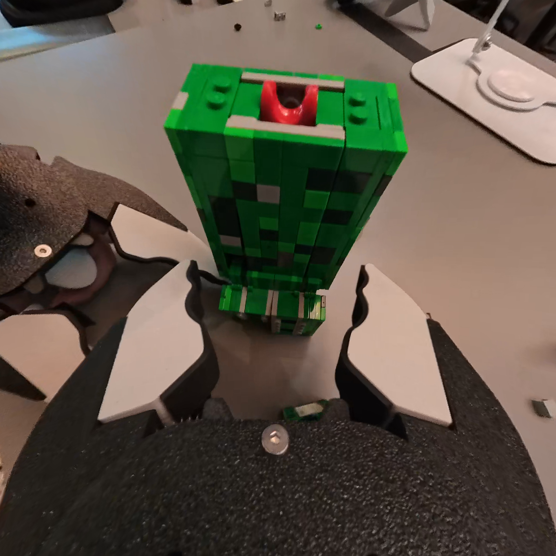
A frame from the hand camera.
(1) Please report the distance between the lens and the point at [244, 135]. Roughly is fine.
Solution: Looks like 0.06 m.
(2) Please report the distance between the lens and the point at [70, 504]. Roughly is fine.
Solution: Looks like 0.04 m.
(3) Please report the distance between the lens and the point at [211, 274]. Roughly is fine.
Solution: Looks like 0.16 m.
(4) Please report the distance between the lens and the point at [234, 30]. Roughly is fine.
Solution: Looks like 0.35 m.
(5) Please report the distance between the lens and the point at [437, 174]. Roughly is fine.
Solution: Looks like 0.26 m.
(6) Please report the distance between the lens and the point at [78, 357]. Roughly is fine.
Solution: Looks like 0.12 m.
